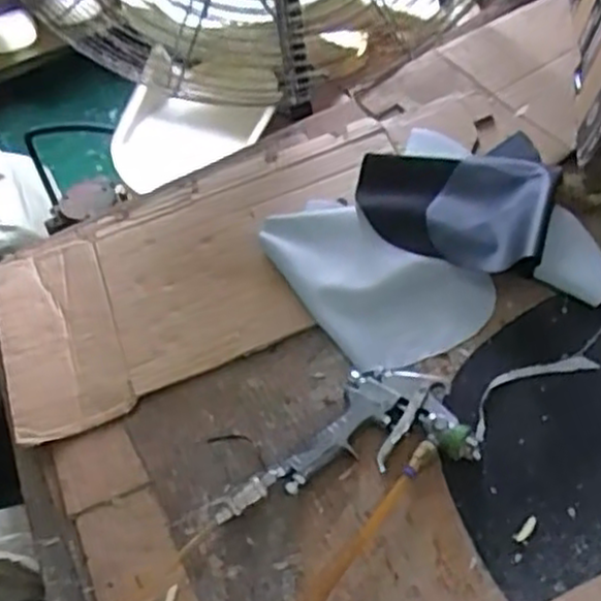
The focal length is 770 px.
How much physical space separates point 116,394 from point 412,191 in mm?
376

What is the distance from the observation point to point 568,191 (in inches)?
32.23

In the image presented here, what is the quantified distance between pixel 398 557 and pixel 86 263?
491mm

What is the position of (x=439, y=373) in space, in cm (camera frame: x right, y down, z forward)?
(13.3, 7.0, 72.9)

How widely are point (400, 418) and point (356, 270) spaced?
176 mm

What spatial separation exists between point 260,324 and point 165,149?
531mm

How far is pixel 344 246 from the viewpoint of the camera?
80.6cm

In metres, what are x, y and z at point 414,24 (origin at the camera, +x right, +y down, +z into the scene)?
(0.196, -0.464, 1.349)

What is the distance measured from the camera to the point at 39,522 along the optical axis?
73.8 centimetres

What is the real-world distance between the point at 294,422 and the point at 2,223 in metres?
0.906

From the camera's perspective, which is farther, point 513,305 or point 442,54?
point 442,54

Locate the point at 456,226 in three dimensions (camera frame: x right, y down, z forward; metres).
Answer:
(0.162, -0.075, 0.797)

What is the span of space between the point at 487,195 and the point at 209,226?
0.311 meters

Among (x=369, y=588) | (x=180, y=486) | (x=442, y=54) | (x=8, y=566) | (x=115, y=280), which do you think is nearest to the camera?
(x=369, y=588)

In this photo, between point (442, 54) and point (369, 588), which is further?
point (442, 54)

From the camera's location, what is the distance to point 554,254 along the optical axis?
2.507 feet

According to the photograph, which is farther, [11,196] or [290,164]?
[11,196]

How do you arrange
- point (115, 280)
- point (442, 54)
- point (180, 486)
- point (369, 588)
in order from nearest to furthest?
point (369, 588) → point (180, 486) → point (115, 280) → point (442, 54)

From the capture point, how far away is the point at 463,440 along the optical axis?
660 mm

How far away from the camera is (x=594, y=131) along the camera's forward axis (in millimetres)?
816

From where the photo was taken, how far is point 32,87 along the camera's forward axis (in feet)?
7.536

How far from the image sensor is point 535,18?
3.397ft

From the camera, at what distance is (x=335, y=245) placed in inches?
31.91
